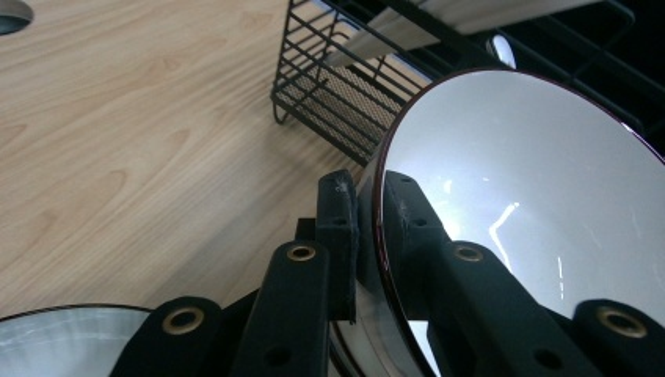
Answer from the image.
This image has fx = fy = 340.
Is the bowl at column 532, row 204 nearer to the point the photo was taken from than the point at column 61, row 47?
yep
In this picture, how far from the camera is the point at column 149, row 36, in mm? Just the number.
276
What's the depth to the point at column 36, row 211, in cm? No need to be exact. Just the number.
18
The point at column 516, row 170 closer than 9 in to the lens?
yep
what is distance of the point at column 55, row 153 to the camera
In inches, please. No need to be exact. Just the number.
8
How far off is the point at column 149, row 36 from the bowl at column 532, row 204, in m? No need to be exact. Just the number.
0.30
